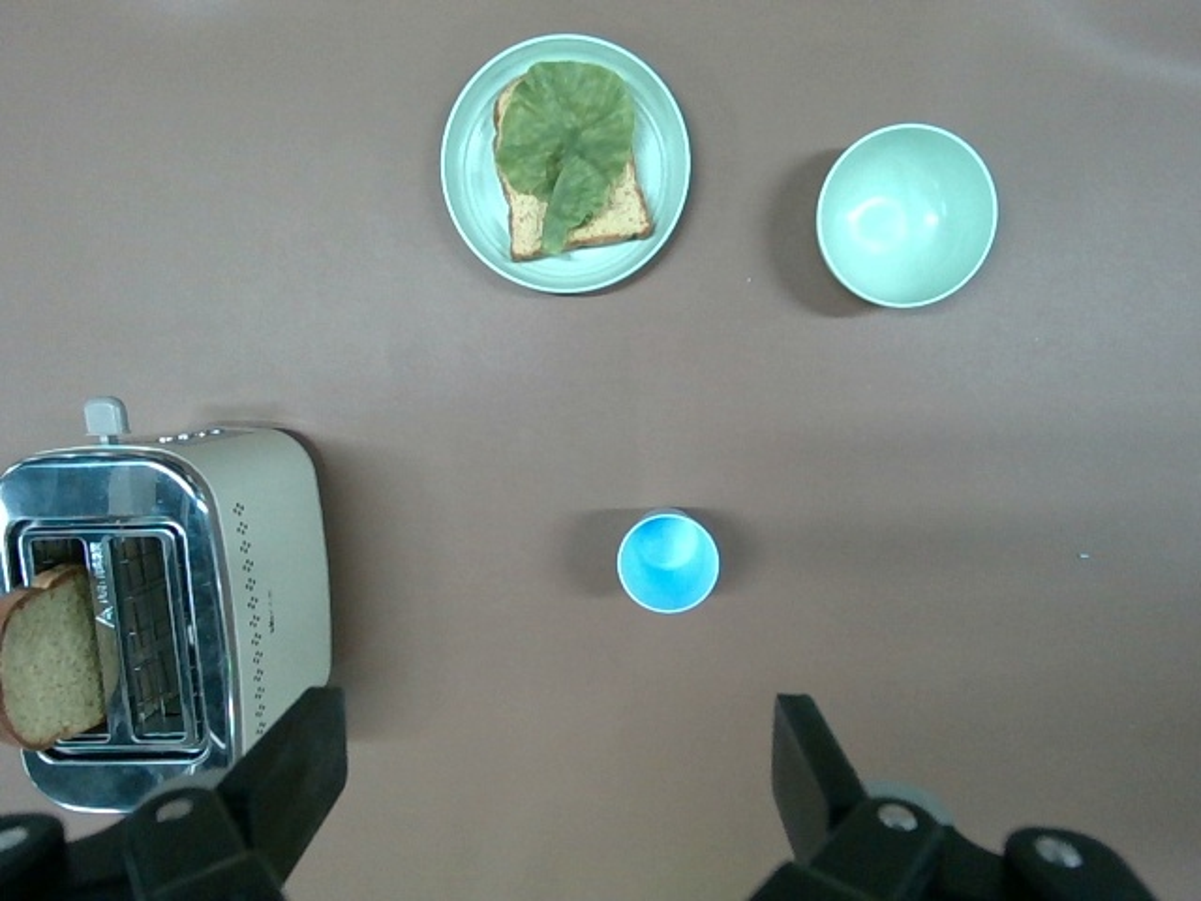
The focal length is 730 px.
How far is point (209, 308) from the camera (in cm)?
62.1
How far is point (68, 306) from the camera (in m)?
0.624
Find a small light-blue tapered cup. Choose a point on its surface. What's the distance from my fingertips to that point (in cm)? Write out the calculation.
Where the fingertips would meet: pixel (560, 733), depth ≈ 16.4 cm
Small light-blue tapered cup: pixel (668, 564), depth ≈ 62.1 cm
Ahead = object depth - fingertip depth = 62.1 - 16.4 = 45.7 cm
Right of the fingertips ≈ 6.4 cm
Down from the fingertips ≈ 2.8 cm
Total distance = √(ahead² + right² + down²) = √(45.7² + 6.4² + 2.8²) = 46.2 cm
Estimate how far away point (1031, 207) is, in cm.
59.5
